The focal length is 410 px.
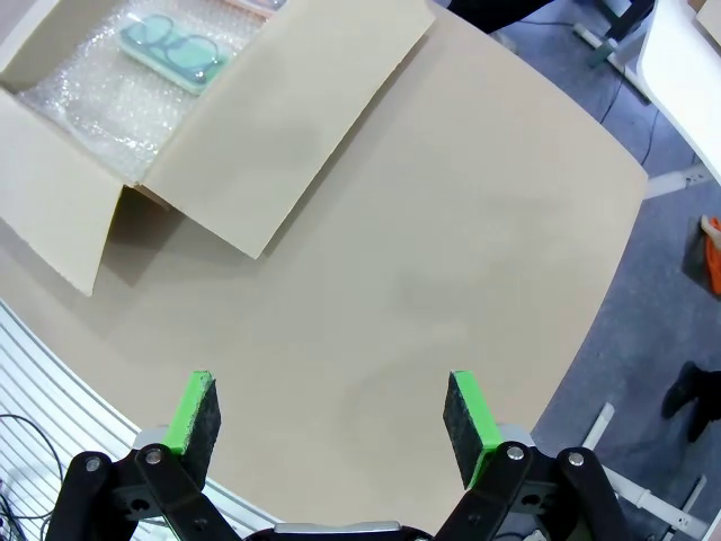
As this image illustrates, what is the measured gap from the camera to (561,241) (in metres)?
0.423

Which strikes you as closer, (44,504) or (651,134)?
(44,504)

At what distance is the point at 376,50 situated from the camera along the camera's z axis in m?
0.363

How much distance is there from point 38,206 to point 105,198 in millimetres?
98

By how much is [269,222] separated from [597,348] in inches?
56.65

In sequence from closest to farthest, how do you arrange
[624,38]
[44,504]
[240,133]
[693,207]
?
[240,133] → [44,504] → [624,38] → [693,207]

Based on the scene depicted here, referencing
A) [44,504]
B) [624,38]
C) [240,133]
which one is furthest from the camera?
[624,38]

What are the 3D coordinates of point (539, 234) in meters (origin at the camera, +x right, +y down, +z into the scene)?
(0.197, -0.048, 0.420)

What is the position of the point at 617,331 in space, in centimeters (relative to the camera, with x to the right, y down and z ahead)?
(100.9, 21.1, 137.2)

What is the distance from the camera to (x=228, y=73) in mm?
293

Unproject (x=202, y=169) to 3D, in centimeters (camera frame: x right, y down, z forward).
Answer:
(-13.0, -8.9, 30.8)

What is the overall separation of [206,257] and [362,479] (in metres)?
0.276

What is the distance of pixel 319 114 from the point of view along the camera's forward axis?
353 millimetres

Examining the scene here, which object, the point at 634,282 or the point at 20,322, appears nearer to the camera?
the point at 20,322

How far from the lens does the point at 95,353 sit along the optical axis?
0.363 meters

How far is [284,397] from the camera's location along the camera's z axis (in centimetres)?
38.4

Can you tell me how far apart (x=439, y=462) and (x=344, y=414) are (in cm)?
11.8

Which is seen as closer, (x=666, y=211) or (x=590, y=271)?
(x=590, y=271)

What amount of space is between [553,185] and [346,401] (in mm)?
331

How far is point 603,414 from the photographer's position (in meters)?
1.344

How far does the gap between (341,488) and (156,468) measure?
0.351 metres

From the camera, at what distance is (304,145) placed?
0.355m

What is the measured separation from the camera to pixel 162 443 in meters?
0.095
